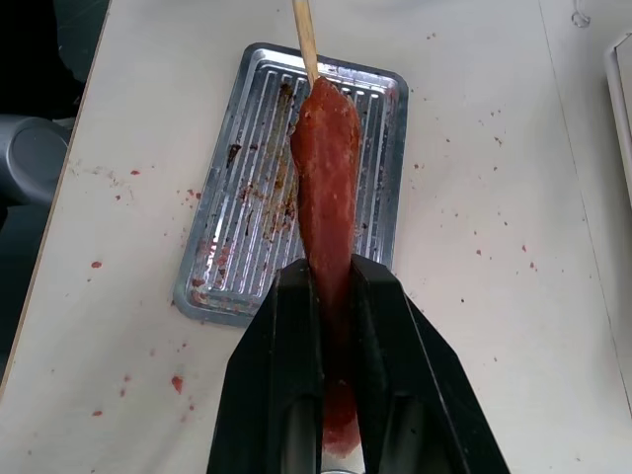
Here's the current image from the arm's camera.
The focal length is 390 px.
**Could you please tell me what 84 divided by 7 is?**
84 divided by 7 is 12.

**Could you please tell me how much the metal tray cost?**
I'm sorry, but the tray's price can't be told from the photo.

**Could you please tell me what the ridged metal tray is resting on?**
The ridged metal tray is resting on a white table.

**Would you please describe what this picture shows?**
A dark gripper is holding a reddish, sausage-like item on a wooden stick above a ridged metal tray, on a white surface scattered with red specks.

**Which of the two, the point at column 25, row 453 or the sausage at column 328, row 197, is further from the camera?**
the point at column 25, row 453

